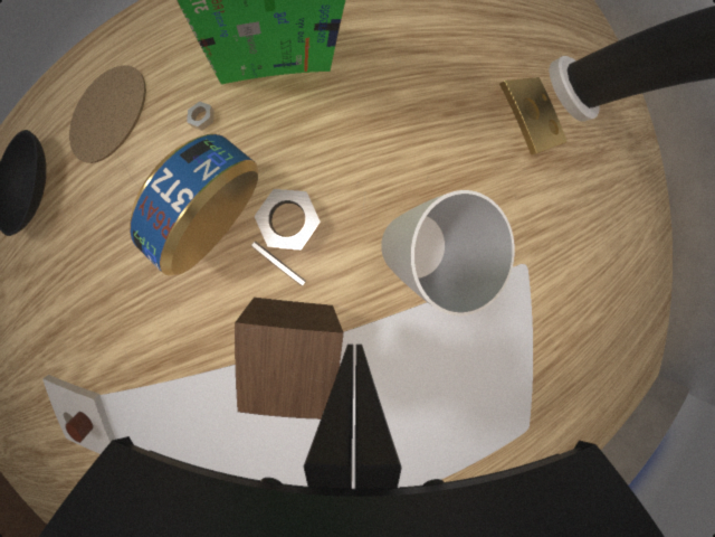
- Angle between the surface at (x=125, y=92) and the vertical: 90 degrees
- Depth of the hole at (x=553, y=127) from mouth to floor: 0.5 centimetres
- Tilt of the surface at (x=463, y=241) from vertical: 6 degrees
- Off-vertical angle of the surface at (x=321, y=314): 0 degrees
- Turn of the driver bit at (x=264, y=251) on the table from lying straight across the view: 39 degrees
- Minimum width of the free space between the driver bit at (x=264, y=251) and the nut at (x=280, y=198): 0.5 centimetres
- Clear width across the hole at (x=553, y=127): 1.8 centimetres
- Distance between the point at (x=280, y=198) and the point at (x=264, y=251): 4.1 centimetres
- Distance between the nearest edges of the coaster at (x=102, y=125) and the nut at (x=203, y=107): 5.5 centimetres
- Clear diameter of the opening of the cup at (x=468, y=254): 6.3 centimetres
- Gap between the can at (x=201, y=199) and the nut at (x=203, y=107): 3.9 centimetres
